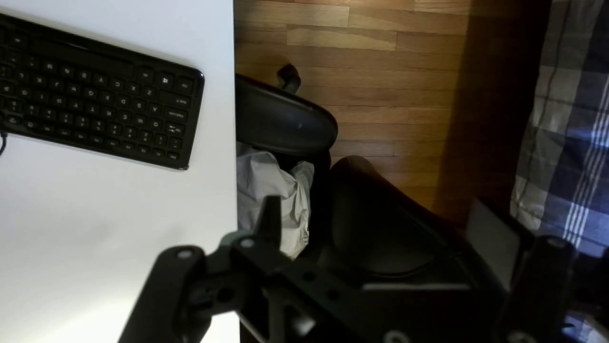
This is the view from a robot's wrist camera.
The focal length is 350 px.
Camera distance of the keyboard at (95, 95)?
~43.4 cm
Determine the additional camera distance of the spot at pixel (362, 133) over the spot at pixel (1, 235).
~78.2 cm
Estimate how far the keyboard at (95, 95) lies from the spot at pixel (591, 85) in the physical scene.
~95.0 cm
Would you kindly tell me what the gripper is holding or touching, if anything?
Nothing that can be seen.
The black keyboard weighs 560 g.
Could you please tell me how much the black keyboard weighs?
560 g
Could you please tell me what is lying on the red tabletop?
The tabletop is white; a keyboard is on it.
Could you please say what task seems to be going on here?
Unclear; no obvious task is underway.
